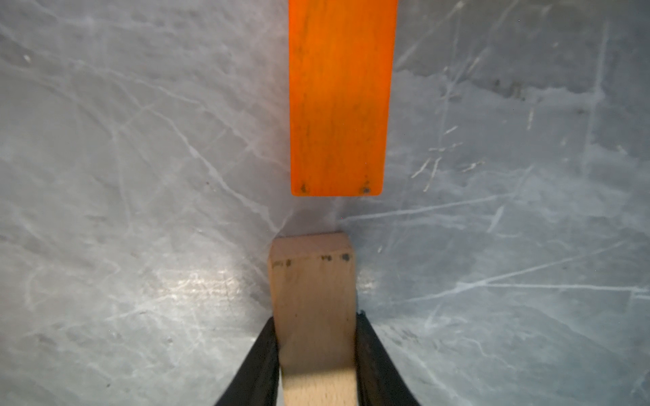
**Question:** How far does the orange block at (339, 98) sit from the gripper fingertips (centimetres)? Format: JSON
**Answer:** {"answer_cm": 8.3}

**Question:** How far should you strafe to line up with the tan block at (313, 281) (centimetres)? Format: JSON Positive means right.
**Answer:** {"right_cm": -0.2}

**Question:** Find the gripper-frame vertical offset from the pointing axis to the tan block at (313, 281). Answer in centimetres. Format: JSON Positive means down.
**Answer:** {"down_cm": -3.1}

